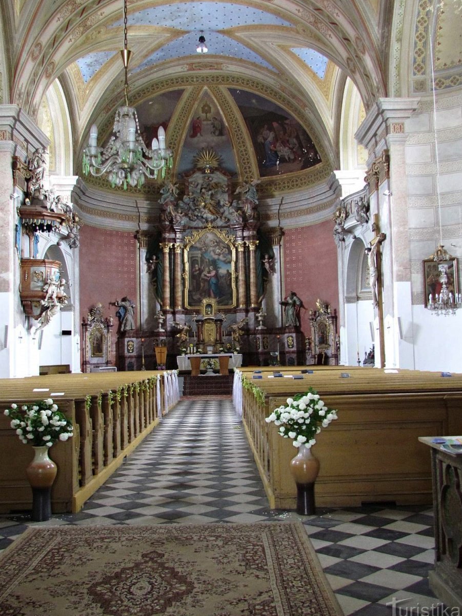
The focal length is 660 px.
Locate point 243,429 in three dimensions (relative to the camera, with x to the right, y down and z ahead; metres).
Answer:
(0.20, 1.87, 10.24)

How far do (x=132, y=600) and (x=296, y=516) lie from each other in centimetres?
184

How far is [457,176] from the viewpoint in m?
11.1

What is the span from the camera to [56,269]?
490 inches

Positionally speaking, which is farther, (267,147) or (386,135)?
(267,147)

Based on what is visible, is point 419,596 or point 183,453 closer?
point 419,596

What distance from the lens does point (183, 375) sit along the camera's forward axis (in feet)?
61.3

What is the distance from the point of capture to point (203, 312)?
20.8 metres

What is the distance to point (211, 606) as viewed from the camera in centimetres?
325

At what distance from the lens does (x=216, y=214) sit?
21054 millimetres

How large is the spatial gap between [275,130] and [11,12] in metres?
10.1

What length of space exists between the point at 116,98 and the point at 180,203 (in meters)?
3.98

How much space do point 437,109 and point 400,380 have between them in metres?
6.62

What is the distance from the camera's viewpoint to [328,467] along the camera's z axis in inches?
203

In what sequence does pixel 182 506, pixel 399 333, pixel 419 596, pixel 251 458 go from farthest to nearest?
pixel 399 333 → pixel 251 458 → pixel 182 506 → pixel 419 596

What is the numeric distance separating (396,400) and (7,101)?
31.6ft

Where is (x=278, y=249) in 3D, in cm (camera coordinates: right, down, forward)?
(150, -187, 2099)

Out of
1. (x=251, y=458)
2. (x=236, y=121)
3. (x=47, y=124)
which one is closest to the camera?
(x=251, y=458)

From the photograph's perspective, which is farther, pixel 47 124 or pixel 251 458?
pixel 47 124

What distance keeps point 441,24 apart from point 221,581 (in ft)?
33.8

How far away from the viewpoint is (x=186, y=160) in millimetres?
21490

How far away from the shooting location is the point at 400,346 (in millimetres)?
11387

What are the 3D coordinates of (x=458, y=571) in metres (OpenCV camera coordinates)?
(1.07, 1.24, 3.14)
